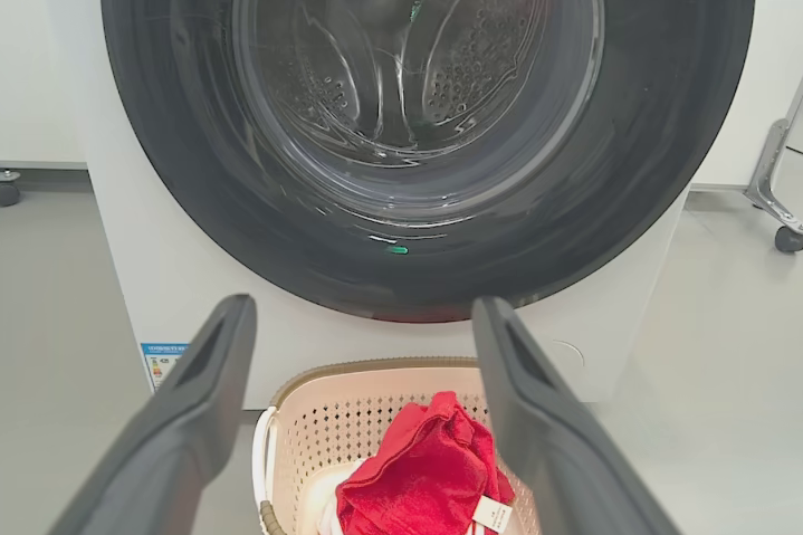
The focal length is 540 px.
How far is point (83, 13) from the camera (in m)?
0.42
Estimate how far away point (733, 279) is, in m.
1.01
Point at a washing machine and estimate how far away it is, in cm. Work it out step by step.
Pixel: (401, 29)
Endpoints: (77, 118), (723, 118)
Size in pixels = 723 - 77 = 646 px
Real size: about 51.7 cm
Depth = focal length * real size / size in pixels = 540 * 51.7 / 646 = 43.2 cm
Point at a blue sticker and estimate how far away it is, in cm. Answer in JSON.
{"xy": [158, 353], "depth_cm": 61.2}
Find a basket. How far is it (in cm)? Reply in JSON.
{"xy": [326, 418], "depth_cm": 59.1}
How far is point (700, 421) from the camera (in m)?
0.72
